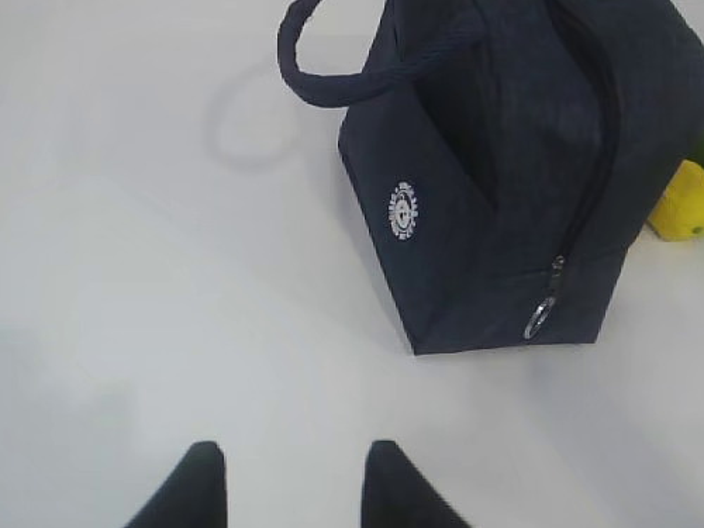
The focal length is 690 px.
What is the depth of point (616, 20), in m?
0.312
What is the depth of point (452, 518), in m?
0.089
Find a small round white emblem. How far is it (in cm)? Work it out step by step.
Position in the image: (401, 213)
Opposite edges: (403, 182), (403, 241)
Size in the image = 241 - 182 = 59 px
Actual size ≈ 3.4 cm
Depth = focal length * actual size / size in the image = 690 * 3.4 / 59 = 39.8 cm
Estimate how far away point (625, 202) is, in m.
0.330
